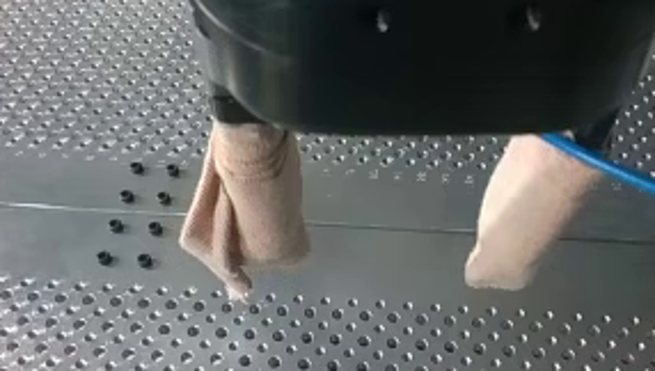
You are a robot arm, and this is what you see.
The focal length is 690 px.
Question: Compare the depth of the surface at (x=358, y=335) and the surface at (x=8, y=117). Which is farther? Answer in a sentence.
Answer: Between the surface at (x=358, y=335) and the surface at (x=8, y=117), the greater distance from the camera belongs to the surface at (x=8, y=117).

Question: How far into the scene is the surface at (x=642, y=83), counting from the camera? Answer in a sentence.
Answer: Along the camera's viewing axis, the surface at (x=642, y=83) is 64.2cm out.

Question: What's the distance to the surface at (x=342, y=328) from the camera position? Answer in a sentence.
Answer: Looking through the camera, the surface at (x=342, y=328) is about 48.6cm away.

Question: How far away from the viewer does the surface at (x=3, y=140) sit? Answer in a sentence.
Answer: The depth of the surface at (x=3, y=140) is 61.1cm.

